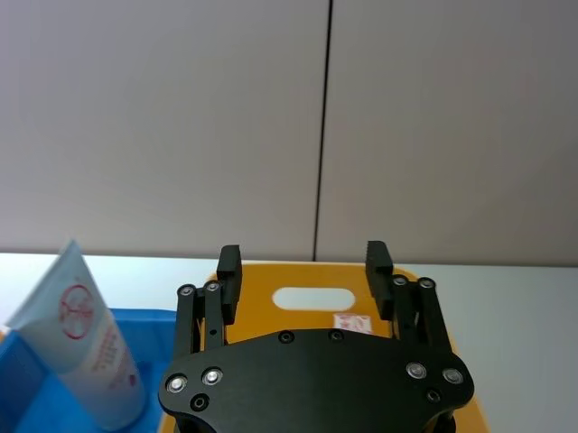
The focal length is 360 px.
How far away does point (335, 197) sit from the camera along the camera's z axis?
457mm

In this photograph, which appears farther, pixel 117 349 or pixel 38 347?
pixel 117 349

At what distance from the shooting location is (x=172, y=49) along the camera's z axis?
36.7cm

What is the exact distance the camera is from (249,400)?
0.10 m

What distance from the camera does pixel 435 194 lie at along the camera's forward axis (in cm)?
45.1

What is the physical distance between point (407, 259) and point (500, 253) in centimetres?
13.1

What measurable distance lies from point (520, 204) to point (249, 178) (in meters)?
0.35

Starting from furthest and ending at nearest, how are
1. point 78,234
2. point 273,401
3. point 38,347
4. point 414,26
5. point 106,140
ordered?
point 78,234, point 106,140, point 414,26, point 38,347, point 273,401

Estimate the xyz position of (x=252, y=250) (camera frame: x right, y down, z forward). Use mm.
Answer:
(-54, 51, 507)

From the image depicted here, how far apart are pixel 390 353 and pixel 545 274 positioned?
0.50m

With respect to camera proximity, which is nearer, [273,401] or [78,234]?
[273,401]

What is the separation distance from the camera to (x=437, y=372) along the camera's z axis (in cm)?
10.9

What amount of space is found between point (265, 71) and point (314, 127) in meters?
0.08

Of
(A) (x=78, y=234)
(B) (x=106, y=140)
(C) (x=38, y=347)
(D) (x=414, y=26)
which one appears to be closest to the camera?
(C) (x=38, y=347)

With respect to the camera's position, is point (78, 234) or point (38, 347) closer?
point (38, 347)

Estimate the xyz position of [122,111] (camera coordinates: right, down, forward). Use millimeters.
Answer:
(-191, -117, 401)

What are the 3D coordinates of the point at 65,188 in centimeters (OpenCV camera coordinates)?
(-29.2, -3.4, 45.6)

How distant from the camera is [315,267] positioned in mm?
302

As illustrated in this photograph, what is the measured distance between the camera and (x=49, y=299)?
219 millimetres

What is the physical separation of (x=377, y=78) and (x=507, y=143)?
0.581 ft

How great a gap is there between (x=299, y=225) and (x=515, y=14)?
0.33m

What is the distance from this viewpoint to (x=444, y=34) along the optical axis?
0.35 metres

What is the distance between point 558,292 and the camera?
0.47m
